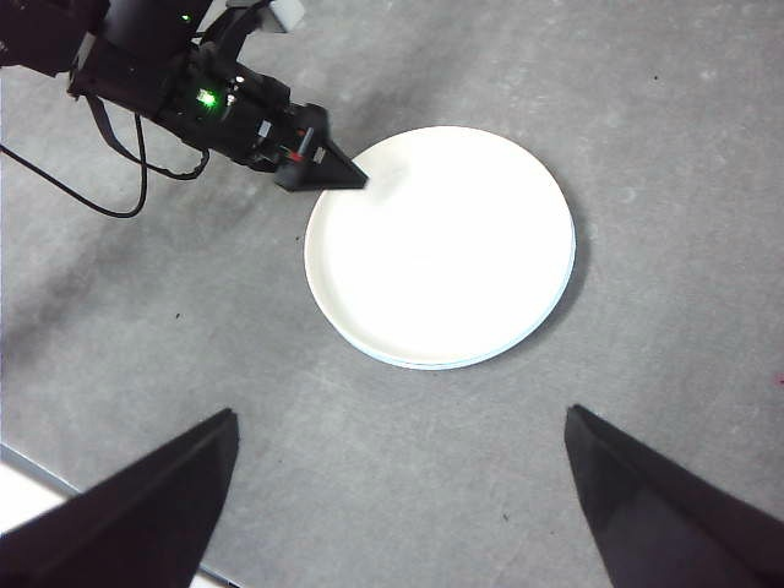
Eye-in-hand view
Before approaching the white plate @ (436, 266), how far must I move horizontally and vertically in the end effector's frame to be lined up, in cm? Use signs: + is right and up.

[2.8, -6.7]

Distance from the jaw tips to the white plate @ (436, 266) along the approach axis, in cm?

31.2

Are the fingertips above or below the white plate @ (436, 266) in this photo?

below

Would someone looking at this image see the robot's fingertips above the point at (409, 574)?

yes

